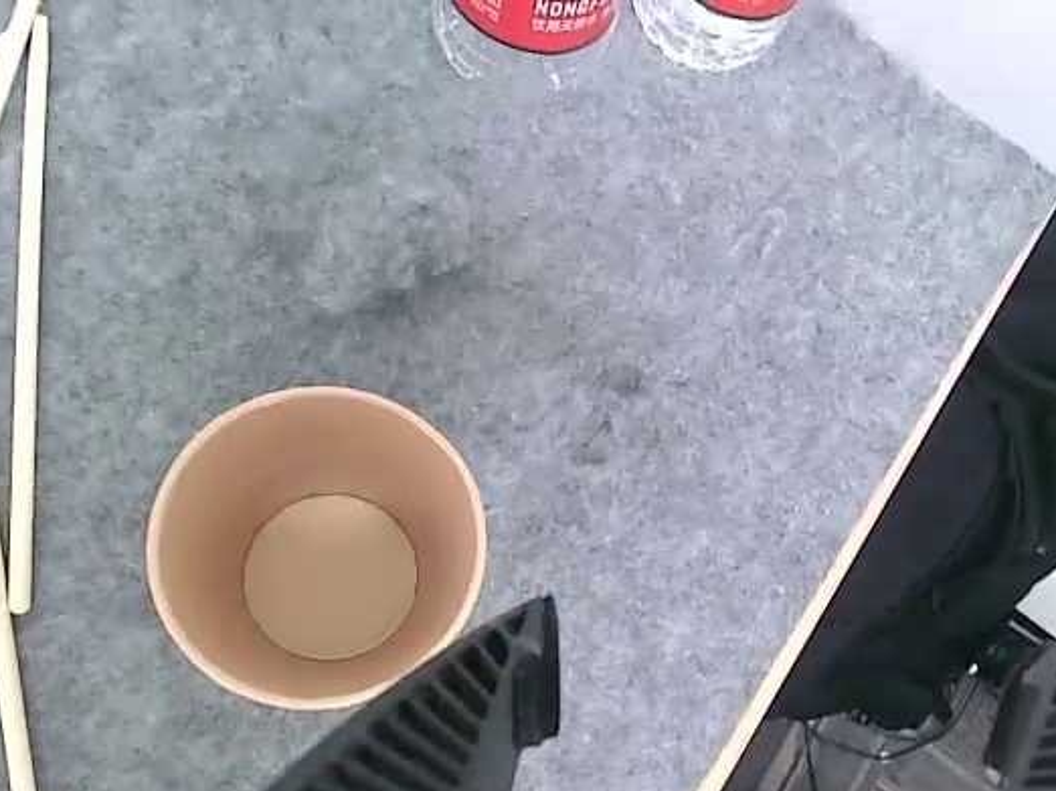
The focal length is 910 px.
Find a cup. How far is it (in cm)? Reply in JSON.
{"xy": [318, 531], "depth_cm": 29.1}
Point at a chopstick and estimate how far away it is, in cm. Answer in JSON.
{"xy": [35, 90], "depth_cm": 29.6}
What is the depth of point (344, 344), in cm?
31.0
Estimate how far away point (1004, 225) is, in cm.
39.8
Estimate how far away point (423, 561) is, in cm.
28.2
